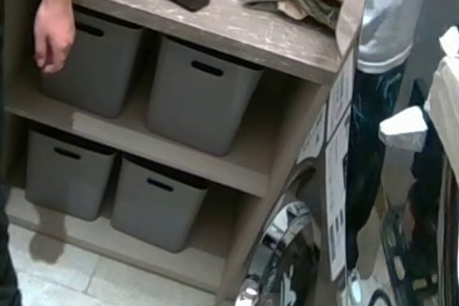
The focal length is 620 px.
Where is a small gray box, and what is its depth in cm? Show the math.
Position in the image: (160, 192)
Endpoints: (116, 190), (194, 218)
Size in pixels = sqrt((194 - 116)^2 + (218 - 190)^2) = 83 px
Real size: about 22.8 cm
Depth = focal length * real size / size in pixels = 620 * 22.8 / 83 = 170.3 cm
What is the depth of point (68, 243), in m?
1.840
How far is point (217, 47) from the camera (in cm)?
130.1
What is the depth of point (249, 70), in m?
1.436
